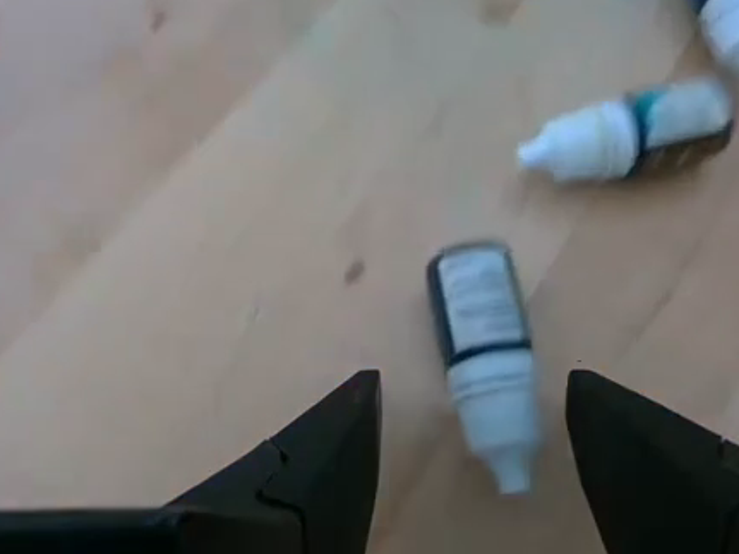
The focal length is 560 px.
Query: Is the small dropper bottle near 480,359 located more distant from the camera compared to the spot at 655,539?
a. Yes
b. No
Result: a. Yes
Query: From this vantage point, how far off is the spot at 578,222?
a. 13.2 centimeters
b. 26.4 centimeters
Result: a. 13.2 centimeters
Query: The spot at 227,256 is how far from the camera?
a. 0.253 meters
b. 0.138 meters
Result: b. 0.138 meters
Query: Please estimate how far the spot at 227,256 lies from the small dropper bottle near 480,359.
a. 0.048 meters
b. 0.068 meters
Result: b. 0.068 meters
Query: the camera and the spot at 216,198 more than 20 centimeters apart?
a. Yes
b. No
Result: b. No
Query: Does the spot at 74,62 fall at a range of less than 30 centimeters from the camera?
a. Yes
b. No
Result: a. Yes
